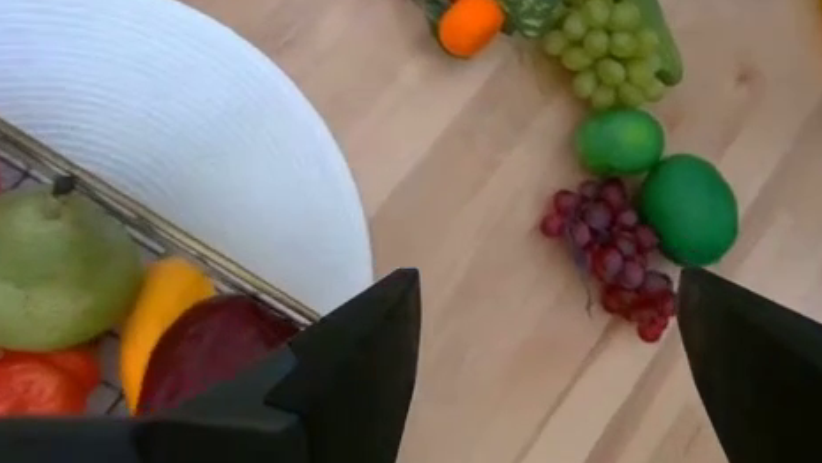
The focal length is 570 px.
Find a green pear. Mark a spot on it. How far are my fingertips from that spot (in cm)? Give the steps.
Where the fingertips would meet: pixel (547, 294), depth ≈ 11.0 cm
Green pear: pixel (32, 262), depth ≈ 23.5 cm
Forward = object depth - fingertip depth = 23.5 - 11.0 = 12.5 cm
Right of the fingertips ≈ -20.2 cm
Down from the fingertips ≈ 0.9 cm
Total distance = sqrt(forward^2 + right^2 + down^2) = sqrt(12.5^2 + (-20.2)^2 + 0.9^2) = 23.8 cm
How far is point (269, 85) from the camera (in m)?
0.362
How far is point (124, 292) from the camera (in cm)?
27.4
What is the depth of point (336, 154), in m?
0.373
